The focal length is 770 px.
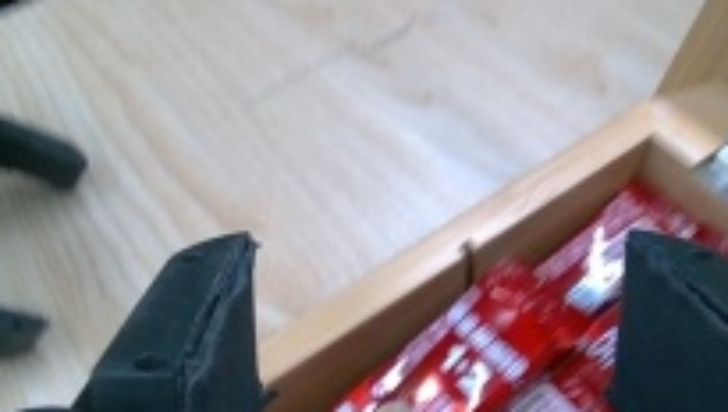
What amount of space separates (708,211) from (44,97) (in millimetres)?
303

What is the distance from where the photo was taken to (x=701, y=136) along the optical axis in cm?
21.9

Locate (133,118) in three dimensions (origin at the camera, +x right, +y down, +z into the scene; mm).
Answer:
(-107, -40, 360)

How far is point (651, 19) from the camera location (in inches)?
14.41

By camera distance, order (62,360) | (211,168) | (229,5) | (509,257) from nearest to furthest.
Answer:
(509,257) < (62,360) < (211,168) < (229,5)

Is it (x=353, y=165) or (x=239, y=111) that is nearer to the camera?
(x=353, y=165)

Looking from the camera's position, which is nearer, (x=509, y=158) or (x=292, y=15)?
(x=509, y=158)

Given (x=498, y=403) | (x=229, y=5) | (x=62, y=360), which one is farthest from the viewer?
(x=229, y=5)

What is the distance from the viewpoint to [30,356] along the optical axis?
0.284 metres

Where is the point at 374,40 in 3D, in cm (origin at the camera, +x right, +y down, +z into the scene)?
(0.5, -8.0, 37.7)

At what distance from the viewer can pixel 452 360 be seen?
0.183m

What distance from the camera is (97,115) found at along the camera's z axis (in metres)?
0.364

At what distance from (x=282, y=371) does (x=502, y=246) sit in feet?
0.226

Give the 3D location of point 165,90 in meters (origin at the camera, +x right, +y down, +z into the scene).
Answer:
(-0.094, -0.055, 0.371)

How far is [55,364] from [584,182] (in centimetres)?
19.7

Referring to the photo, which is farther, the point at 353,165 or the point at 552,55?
the point at 552,55

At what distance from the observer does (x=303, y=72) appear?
14.48 inches

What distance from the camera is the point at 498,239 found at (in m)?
0.208

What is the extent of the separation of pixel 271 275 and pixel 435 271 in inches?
4.32

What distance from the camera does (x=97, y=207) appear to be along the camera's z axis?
0.327 meters

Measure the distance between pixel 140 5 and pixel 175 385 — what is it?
0.383m

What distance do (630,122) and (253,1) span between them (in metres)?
0.240

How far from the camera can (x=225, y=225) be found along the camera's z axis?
0.314 metres
